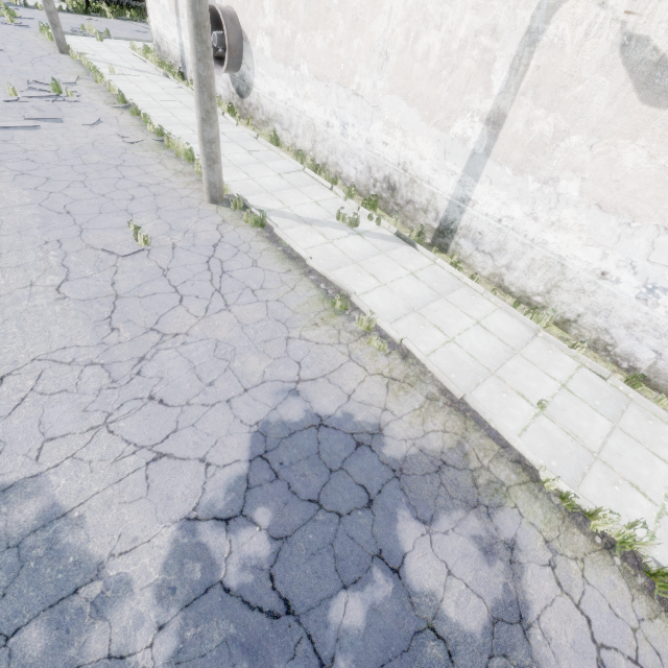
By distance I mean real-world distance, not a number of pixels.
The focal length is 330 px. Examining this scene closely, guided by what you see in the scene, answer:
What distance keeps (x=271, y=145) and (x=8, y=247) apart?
353 inches

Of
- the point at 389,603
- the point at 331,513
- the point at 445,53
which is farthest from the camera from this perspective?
the point at 445,53

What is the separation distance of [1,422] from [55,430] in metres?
0.68

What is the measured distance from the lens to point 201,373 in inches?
209

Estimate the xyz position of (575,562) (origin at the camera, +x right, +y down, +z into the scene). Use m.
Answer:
(3.10, 2.93, 4.29)

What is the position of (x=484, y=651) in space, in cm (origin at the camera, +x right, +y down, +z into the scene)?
(159, 335, 352)

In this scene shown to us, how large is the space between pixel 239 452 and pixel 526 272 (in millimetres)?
7345

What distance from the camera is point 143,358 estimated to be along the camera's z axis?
5312 mm

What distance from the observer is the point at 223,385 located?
521 centimetres

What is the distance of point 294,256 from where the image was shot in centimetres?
798

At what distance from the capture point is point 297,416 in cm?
505

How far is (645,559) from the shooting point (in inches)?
173

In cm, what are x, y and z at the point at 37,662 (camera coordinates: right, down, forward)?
(-263, 291, 296)

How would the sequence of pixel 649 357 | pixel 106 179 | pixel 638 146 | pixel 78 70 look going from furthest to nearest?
1. pixel 78 70
2. pixel 106 179
3. pixel 649 357
4. pixel 638 146

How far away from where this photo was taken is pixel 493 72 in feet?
22.6

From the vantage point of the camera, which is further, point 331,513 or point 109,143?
point 109,143

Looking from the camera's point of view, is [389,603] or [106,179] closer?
[389,603]

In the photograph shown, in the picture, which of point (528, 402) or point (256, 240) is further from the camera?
point (256, 240)

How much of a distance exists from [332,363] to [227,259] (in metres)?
3.58

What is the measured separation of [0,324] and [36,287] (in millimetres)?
933

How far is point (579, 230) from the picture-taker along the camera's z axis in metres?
6.76

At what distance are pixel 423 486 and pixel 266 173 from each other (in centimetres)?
1035

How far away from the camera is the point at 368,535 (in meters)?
4.10
